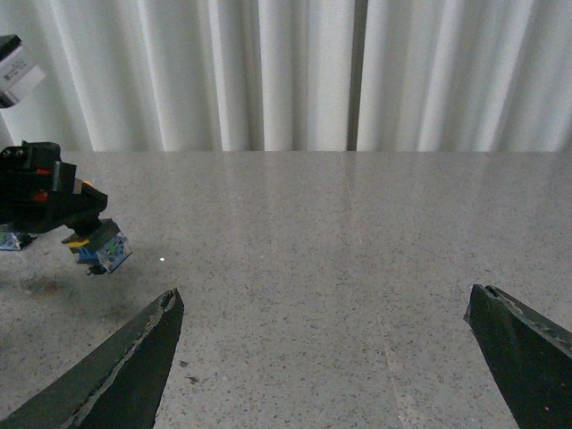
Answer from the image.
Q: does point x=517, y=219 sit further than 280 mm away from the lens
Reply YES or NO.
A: YES
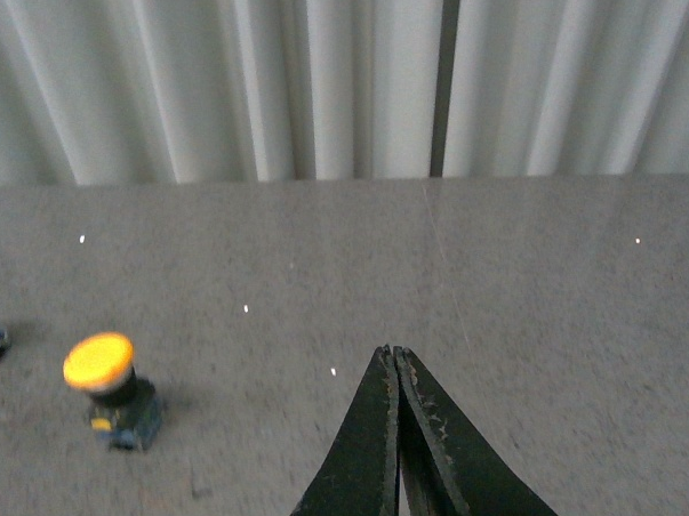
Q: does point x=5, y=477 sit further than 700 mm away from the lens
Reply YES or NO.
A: NO
